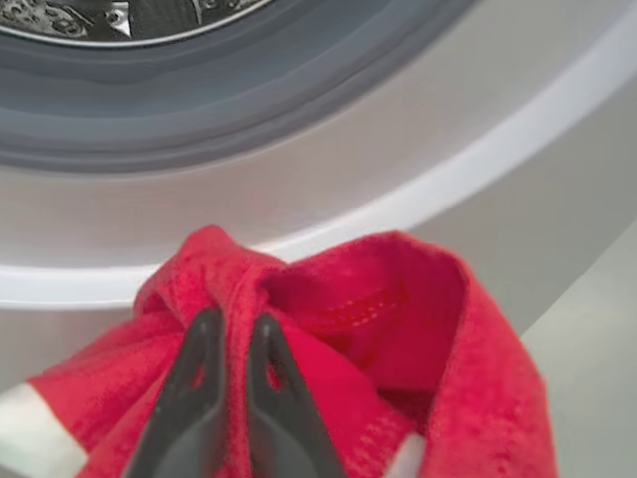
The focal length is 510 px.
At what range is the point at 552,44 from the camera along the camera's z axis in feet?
0.721

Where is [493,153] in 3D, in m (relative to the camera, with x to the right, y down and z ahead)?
(0.076, -0.037, 0.244)

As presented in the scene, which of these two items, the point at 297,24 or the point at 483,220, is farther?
the point at 483,220

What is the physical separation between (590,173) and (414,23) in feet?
0.404

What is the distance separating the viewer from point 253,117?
8.86 inches

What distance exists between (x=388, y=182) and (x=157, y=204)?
0.354 ft

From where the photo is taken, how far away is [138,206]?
0.234 metres

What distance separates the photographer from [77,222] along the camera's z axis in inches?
9.03

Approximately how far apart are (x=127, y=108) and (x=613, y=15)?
190mm

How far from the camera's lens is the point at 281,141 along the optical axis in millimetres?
236

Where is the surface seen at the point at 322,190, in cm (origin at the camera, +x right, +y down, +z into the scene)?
(0.1, -2.2, 24.9)

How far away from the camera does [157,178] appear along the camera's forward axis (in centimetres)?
23.1

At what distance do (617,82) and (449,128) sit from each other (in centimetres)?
6.4

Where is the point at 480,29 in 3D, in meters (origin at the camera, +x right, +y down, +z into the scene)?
(0.061, -0.079, 0.213)

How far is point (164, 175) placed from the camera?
23.1cm

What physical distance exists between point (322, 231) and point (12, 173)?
0.146 metres

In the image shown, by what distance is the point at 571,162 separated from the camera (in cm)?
25.9

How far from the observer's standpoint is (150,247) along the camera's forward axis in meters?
0.246

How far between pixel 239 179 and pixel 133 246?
62 millimetres
